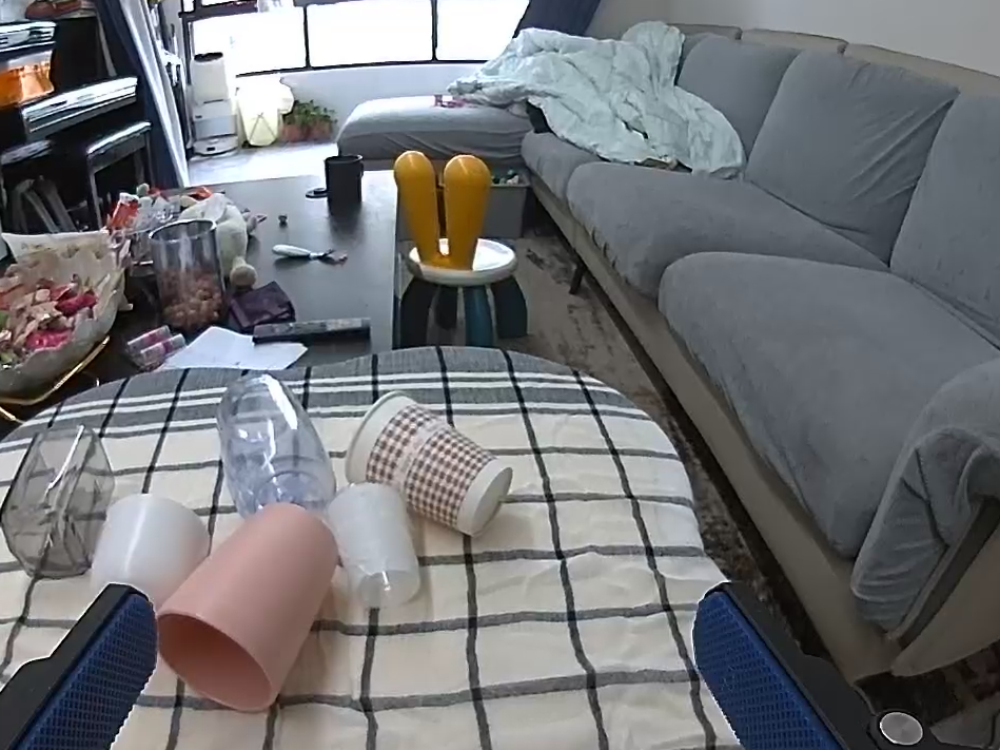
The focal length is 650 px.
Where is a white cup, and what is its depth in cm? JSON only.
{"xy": [371, 518], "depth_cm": 37.4}
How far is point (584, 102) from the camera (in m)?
2.072
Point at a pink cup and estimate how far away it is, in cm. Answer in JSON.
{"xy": [236, 628], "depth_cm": 27.8}
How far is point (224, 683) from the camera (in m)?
0.310
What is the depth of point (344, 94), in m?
4.331
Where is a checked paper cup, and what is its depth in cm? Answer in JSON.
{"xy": [406, 446], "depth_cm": 40.6}
